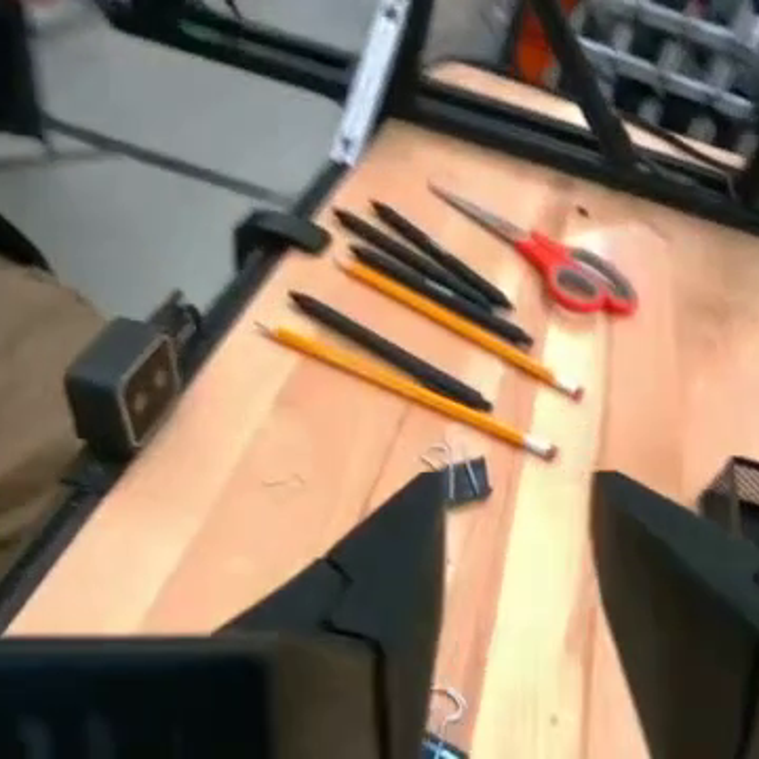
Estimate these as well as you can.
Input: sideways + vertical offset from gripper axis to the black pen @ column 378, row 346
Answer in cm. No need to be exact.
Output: 5 to the left; 7 down
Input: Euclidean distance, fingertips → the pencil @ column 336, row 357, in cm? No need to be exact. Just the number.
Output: 29
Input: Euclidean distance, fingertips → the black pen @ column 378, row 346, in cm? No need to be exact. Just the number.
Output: 30
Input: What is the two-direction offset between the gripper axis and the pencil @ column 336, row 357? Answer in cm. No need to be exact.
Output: 8 to the left; 7 down
